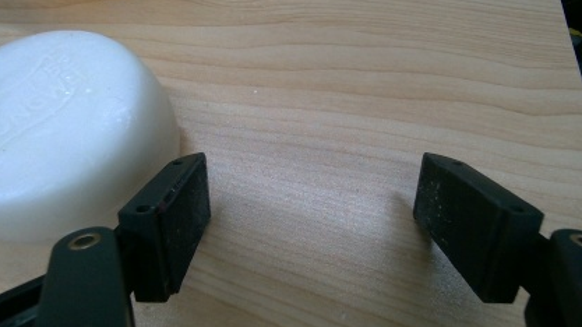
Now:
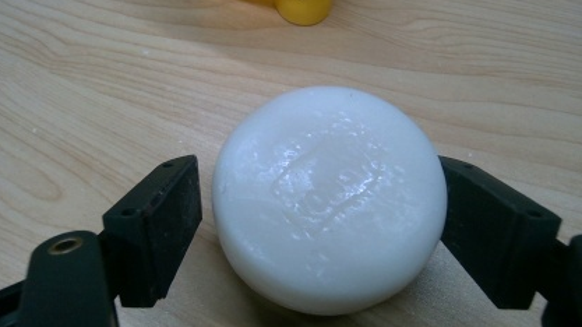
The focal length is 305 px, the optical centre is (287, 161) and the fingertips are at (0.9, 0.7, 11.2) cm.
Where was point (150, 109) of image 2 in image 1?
out of view
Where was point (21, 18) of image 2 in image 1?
out of view
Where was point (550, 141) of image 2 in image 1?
[331, 71]
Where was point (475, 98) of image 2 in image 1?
[269, 42]
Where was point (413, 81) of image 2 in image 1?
[214, 35]
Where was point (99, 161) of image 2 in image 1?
out of view
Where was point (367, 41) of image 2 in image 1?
[177, 5]
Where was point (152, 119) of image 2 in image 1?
out of view
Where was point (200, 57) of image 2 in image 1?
[3, 37]
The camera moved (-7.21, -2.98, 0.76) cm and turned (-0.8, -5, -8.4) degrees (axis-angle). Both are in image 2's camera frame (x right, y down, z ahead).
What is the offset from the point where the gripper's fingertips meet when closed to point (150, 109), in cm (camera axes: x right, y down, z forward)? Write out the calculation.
In image 1: out of view, so can't triangulate
Estimated depth ≈ 13.6 cm
Right of the camera = (x - centre x) · depth / focal length = (150 - 287) · 13.6 / 305 = -6.1 cm
Down from the camera = (y - centre y) · depth / focal length = (109 - 161) · 13.6 / 305 = -2.3 cm
From the fingertips = (right, down, depth) - fingertips = (-6.1, -2.3, 13.6) - (0.9, 0.7, 11.2) = (-7.0, -3.0, 2.4) cm
Is that point where the fingertips would close? no
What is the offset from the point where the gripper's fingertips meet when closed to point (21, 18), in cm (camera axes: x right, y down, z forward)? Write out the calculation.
In image 1: out of view, so can't triangulate
Estimated depth ≈ 16.7 cm
Right of the camera ≈ -14.7 cm
Down from the camera ≈ -7.9 cm
From the fingertips = (right, down, depth) - fingertips = (-14.7, -7.9, 16.7) - (0.9, 0.7, 11.2) = (-15.6, -8.6, 5.5) cm
Is that point where the fingertips would close? no
